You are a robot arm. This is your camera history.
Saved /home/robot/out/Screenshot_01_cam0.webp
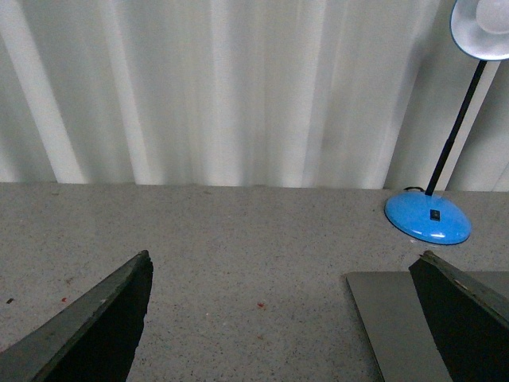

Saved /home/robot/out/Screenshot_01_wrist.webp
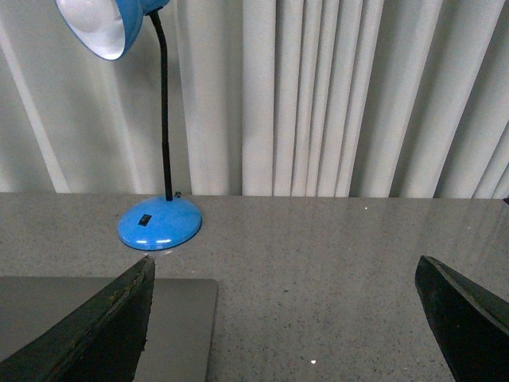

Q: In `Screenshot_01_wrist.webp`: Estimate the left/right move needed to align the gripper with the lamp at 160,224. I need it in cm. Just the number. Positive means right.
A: -16.1
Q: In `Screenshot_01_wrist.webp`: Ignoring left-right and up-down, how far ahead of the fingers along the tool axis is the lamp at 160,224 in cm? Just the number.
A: 33.9
